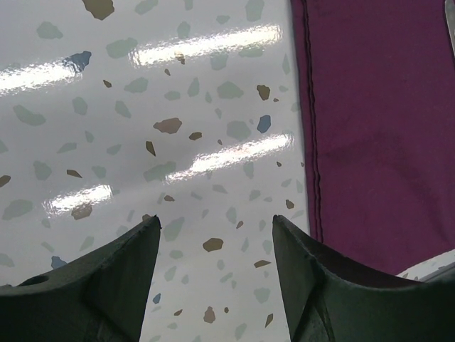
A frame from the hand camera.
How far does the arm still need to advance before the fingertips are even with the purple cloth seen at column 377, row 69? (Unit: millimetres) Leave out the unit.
159
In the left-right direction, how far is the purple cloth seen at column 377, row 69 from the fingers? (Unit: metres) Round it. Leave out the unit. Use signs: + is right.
0.14
